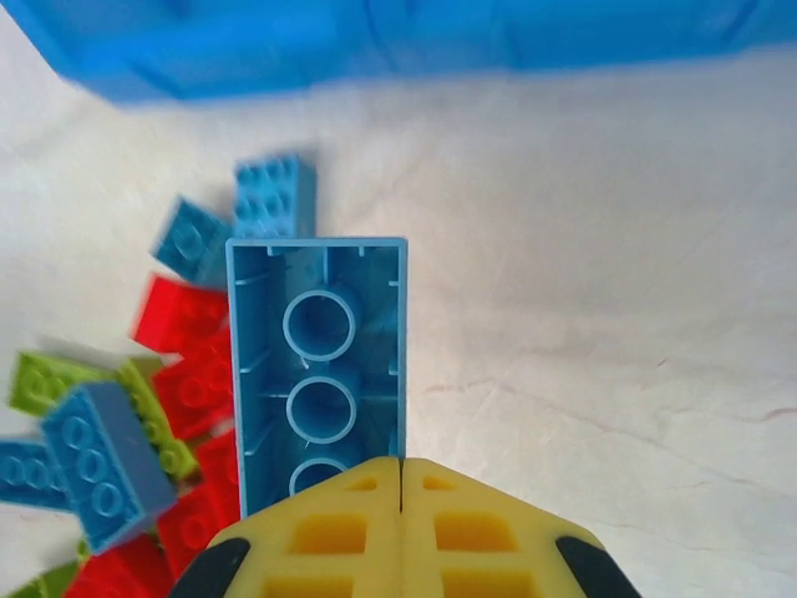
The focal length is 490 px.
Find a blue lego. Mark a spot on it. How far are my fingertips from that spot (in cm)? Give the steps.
Where the fingertips would meet: pixel (400, 485), depth ≈ 9.3 cm
Blue lego: pixel (117, 486), depth ≈ 19.7 cm
Ahead = object depth − fingertip depth = 19.7 − 9.3 = 10.4 cm
Right of the fingertips ≈ -11.3 cm
Down from the fingertips ≈ 4.0 cm
Straight-line distance = √(ahead² + right² + down²) = √(10.4² + (-11.3)² + 4.0²) = 15.9 cm
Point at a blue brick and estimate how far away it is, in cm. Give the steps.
Pixel: (31, 482)
Edge pixels: (35, 441), (35, 506)
Span in pixels = 506 − 441 = 65 px
True span ≈ 3.1 cm
Depth = focal length × true span / span in pixels = 490 × 3.1 / 65 = 23.4 cm
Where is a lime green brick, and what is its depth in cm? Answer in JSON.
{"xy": [178, 461], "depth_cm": 21.1}
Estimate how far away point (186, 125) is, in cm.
25.9
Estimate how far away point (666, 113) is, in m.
0.181
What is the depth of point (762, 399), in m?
0.162
